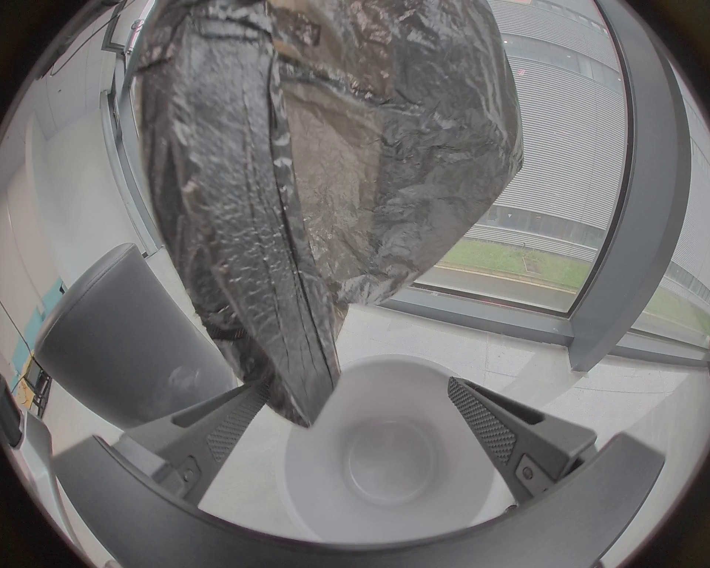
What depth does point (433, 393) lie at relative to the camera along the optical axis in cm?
21.5

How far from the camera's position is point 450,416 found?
206mm

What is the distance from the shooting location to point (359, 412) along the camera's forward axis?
0.282 m

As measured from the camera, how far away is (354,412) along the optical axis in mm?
275

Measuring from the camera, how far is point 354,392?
243 mm
